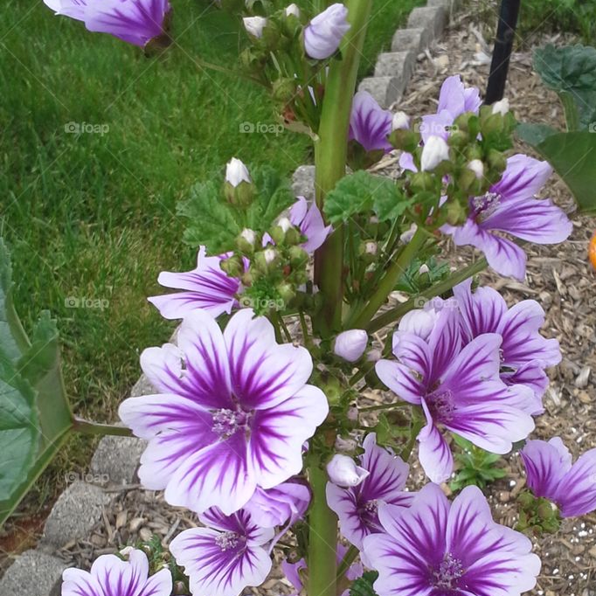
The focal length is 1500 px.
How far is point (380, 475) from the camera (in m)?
0.92
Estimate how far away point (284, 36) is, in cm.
80.5
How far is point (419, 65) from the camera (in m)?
2.13
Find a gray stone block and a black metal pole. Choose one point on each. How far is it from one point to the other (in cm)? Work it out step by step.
Gray stone block: pixel (74, 514), depth ≈ 147.5 cm
Black metal pole: pixel (511, 2), depth ≈ 168.2 cm
Offset in the image plane ≈ 72.4 cm
Depth offset = 168.2 - 147.5 = 20.7 cm
Straight-line distance = sqrt(offset in the image plane^2 + depth offset^2) = sqrt(72.4^2 + 20.7^2) = 75.3 cm
